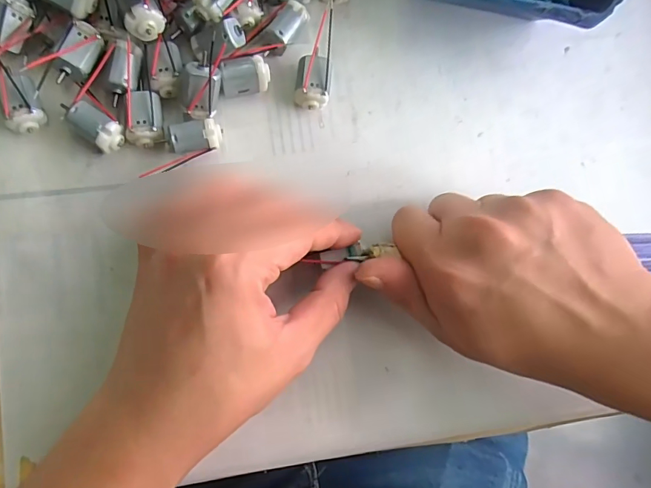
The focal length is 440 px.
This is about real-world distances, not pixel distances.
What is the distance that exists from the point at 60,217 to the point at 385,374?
0.646 ft

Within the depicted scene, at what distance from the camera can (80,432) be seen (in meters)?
0.18

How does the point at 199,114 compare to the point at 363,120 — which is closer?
the point at 199,114

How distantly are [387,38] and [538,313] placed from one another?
180 mm

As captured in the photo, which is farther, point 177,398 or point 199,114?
point 199,114

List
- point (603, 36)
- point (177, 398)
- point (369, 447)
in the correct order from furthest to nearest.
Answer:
point (603, 36), point (369, 447), point (177, 398)

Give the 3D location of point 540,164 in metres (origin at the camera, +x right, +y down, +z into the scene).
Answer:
(0.132, -0.049, 0.285)

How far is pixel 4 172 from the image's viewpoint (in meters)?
0.22

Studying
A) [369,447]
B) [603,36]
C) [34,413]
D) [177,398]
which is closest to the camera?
[177,398]

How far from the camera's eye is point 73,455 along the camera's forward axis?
0.18m

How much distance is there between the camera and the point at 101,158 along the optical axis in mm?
230

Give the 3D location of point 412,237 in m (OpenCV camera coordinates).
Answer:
(0.042, -0.004, 0.223)

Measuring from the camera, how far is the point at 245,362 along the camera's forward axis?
174 mm

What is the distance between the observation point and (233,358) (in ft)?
0.56

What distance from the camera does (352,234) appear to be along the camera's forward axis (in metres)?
0.23

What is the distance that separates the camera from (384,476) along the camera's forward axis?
379 millimetres

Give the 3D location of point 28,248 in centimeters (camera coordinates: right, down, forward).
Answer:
(-15.6, 0.2, 21.6)

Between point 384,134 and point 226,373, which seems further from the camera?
point 384,134

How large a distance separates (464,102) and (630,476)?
1271mm

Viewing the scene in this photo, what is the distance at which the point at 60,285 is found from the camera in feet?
0.71

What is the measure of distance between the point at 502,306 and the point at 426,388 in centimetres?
7.8

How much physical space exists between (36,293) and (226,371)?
0.12 metres

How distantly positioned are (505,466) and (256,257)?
35.7 cm
